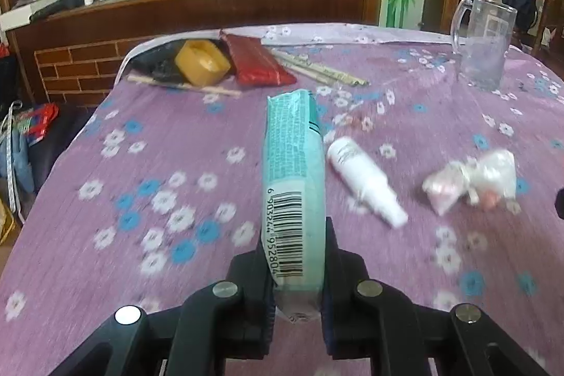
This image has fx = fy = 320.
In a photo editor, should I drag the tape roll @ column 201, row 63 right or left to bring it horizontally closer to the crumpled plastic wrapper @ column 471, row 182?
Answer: right
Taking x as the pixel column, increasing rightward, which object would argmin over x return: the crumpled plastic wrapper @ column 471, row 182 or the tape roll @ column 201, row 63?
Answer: the tape roll
